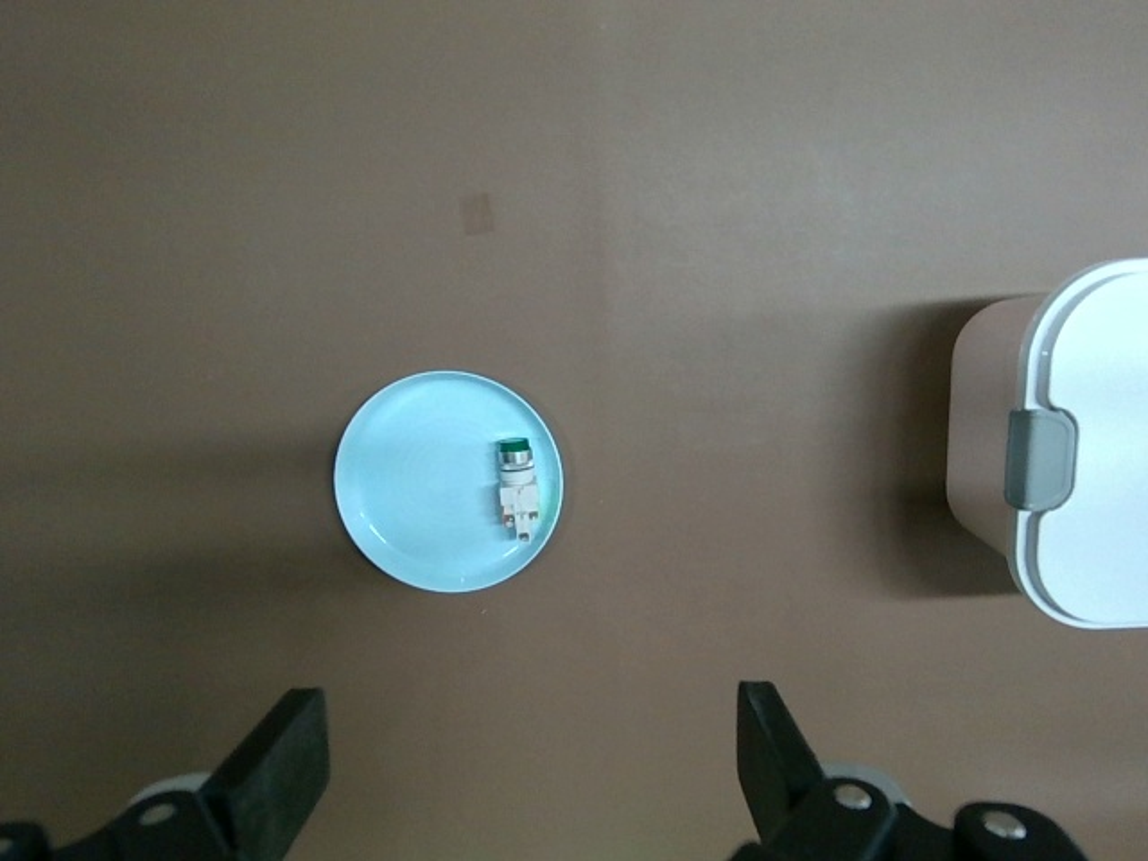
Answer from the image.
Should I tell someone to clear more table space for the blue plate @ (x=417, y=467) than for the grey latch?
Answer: yes
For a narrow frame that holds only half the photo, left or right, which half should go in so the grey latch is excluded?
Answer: left
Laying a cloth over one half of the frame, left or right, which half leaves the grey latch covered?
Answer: right
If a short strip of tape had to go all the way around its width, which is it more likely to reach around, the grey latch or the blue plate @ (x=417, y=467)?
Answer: the grey latch
